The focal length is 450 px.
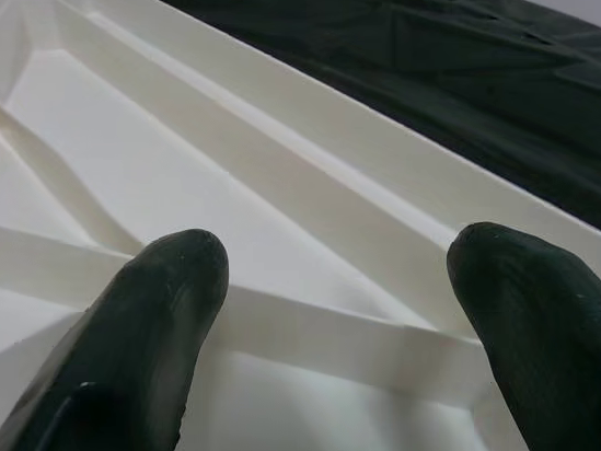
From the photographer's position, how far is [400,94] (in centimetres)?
27.2

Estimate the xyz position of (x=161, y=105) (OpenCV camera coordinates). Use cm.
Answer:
(-6.8, -5.9, 21.9)

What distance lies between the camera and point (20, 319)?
0.125 m

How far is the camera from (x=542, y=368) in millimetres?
67

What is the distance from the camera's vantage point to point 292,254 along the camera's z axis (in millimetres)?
163

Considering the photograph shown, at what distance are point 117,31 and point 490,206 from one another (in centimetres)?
24.6

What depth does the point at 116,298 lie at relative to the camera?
0.066m

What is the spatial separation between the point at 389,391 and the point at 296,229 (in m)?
0.071

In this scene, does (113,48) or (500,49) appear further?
(500,49)

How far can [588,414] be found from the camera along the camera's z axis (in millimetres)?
59

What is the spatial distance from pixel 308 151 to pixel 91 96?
0.383 feet

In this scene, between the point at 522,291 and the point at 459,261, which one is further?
the point at 459,261

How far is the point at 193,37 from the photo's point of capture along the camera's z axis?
24.8 centimetres

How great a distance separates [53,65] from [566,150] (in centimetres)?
29.2

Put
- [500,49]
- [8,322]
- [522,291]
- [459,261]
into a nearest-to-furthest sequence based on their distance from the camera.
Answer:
[522,291] < [459,261] < [8,322] < [500,49]

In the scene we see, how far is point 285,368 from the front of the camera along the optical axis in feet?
0.423

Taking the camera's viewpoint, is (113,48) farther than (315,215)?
Yes

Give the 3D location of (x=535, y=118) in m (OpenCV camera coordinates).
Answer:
(0.147, -0.067, 0.275)

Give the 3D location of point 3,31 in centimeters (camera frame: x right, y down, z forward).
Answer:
(-14.9, -9.8, 22.3)

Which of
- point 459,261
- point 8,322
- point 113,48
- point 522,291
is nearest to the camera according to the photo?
point 522,291

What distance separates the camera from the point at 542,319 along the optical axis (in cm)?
6.7

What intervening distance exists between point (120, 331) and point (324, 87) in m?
0.166

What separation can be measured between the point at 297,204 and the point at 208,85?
0.102 metres
